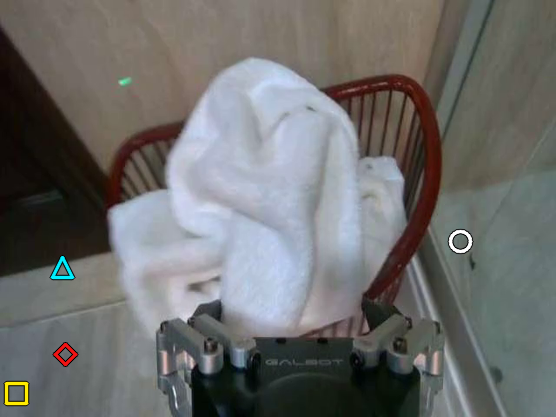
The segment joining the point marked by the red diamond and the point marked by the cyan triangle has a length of 18.1 cm.
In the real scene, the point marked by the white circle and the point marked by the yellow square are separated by 89.8 cm, point to point.
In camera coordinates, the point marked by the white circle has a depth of 41.1 cm.
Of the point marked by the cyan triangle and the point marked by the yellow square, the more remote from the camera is the point marked by the cyan triangle.
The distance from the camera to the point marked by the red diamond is 62.9 cm.
